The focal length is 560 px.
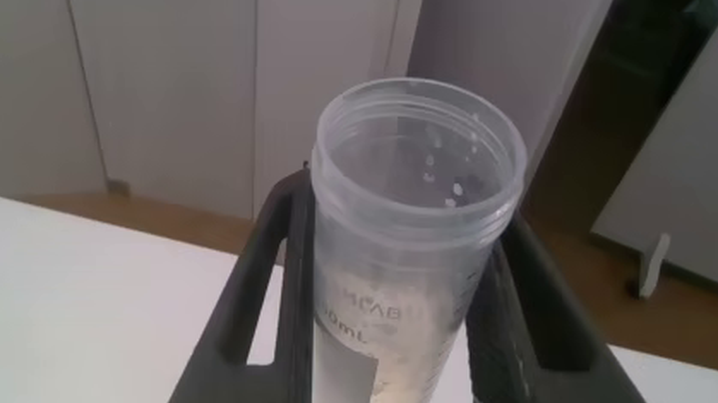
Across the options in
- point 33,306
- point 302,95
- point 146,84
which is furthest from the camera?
point 146,84

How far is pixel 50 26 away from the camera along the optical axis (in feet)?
3.729

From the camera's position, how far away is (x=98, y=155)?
1.377 m

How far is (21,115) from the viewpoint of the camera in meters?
1.258

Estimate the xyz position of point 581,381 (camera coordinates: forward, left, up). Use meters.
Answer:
(0.076, -0.030, -0.024)

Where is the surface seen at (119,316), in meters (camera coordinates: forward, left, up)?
(0.370, 0.164, -0.078)

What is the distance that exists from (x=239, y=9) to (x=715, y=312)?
133.0cm

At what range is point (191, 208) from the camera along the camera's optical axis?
145.1 centimetres

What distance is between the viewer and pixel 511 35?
90.4cm

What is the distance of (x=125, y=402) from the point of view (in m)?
0.328

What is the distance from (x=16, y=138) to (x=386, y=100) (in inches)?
57.16

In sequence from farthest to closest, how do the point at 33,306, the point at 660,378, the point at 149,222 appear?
the point at 149,222 > the point at 660,378 > the point at 33,306

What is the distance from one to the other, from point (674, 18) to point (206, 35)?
6.623ft

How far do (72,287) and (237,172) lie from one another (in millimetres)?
966

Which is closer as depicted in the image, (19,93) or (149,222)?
(19,93)

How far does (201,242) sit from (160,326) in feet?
3.417

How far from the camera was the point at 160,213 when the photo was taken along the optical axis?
1.425 meters

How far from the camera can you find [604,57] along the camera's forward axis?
235.2cm

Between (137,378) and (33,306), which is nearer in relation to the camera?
(137,378)

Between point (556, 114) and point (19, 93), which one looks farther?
point (19, 93)

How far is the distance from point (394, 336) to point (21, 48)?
1.322m

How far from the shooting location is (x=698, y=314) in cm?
138.8

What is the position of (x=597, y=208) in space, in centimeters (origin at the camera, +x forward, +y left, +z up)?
(164.5, -69.2, -2.1)
